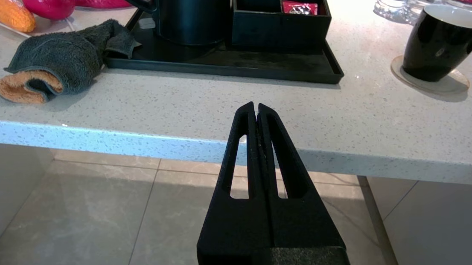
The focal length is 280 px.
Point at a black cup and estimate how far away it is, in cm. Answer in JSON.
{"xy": [441, 41], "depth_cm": 39.9}
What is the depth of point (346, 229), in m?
1.184
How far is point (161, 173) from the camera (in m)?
1.340
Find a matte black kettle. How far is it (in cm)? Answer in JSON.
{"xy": [191, 4], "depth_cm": 42.6}
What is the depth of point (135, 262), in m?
1.065
